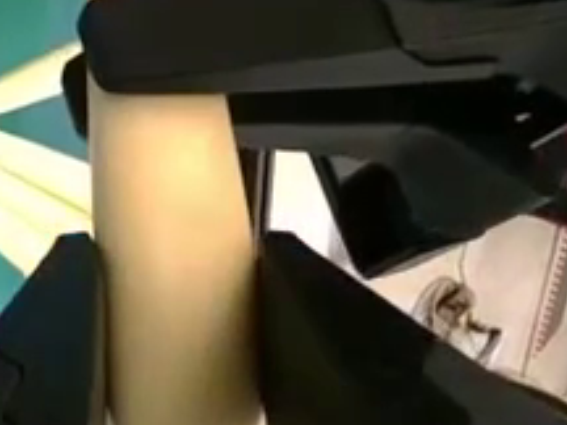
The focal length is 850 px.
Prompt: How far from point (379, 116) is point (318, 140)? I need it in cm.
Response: 1.0 centimetres

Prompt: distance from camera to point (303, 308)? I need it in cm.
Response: 8.4 centimetres

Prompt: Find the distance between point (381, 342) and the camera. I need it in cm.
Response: 7.9 centimetres

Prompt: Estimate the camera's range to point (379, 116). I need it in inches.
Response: 5.4 inches

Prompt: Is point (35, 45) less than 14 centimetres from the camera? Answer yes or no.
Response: No

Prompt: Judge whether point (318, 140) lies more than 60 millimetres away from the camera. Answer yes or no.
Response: Yes

